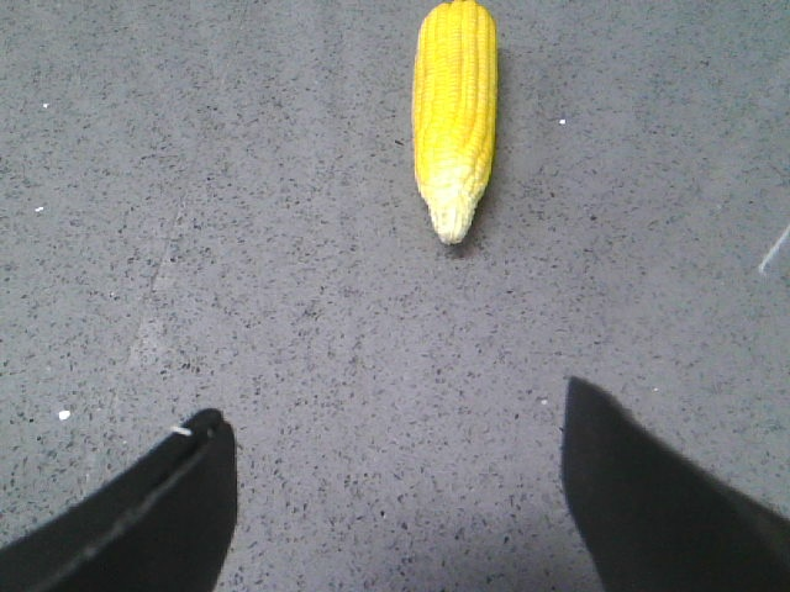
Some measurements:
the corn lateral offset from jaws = Right by 31 millimetres
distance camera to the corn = 332 millimetres
